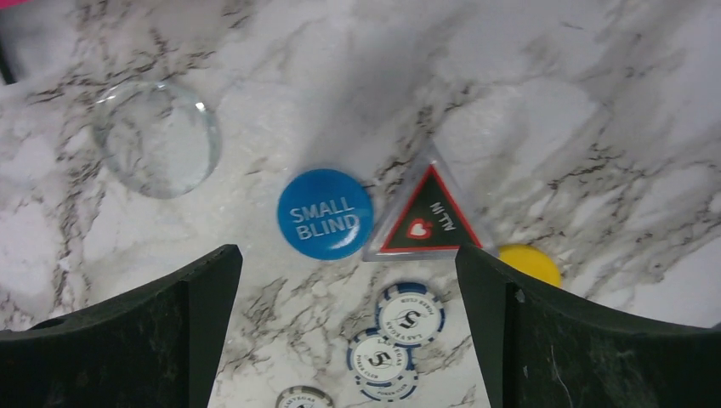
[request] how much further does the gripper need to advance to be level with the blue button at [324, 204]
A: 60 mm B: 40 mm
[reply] B
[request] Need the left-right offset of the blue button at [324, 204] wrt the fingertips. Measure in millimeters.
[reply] Left 14 mm
